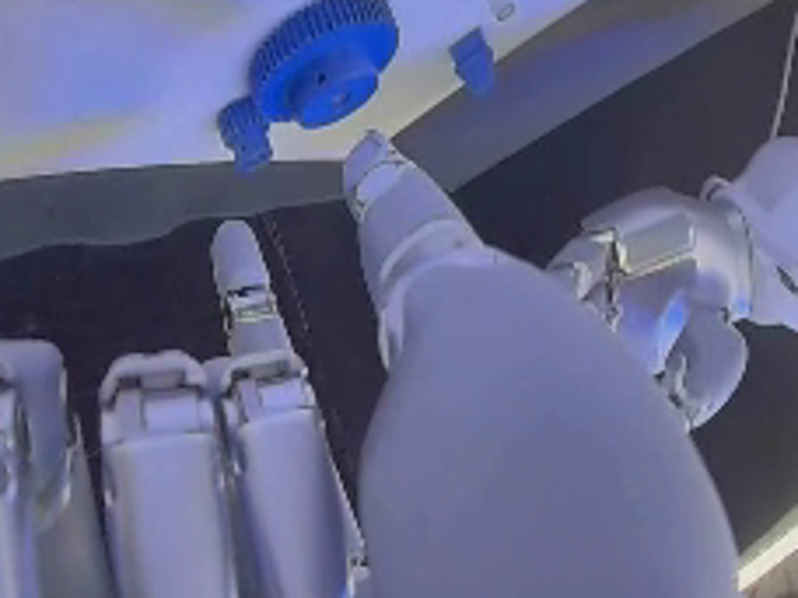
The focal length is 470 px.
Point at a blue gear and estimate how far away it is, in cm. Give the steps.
Pixel: (327, 57)
Edge pixels: (253, 98), (393, 27)
Apparent span = sqrt((393 - 253)^2 + (98 - 27)^2) = 157 px
Actual span: about 5.8 cm
Distance = focal length * actual span / apparent span = 470 * 5.8 / 157 = 17.4 cm
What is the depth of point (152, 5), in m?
0.114
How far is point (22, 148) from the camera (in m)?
0.133
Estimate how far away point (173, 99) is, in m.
0.163
